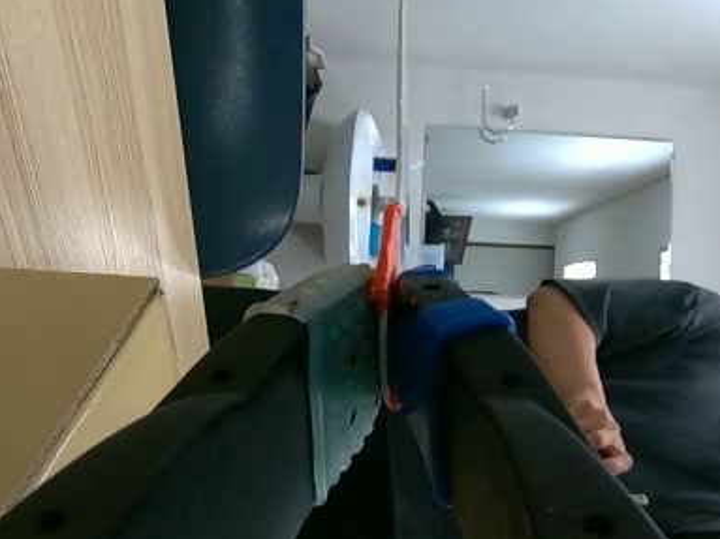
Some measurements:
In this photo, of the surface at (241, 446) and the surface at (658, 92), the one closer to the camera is the surface at (241, 446).
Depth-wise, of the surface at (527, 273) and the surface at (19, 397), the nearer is the surface at (19, 397).
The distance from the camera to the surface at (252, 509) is 9cm.
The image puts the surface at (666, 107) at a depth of 259cm.
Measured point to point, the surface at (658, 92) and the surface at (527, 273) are 93cm apart.
